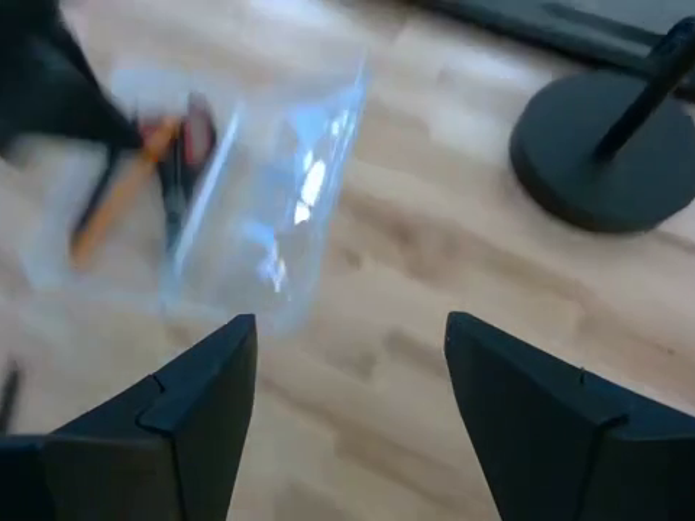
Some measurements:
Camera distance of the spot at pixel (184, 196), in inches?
16.0 in.
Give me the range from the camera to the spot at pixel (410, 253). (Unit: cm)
40.0 cm.
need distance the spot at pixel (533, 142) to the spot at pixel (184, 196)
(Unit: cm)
30.8 cm.
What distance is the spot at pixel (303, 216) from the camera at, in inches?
16.2 in.
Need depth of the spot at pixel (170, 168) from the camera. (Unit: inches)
16.3 in.
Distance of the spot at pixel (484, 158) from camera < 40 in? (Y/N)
Y.
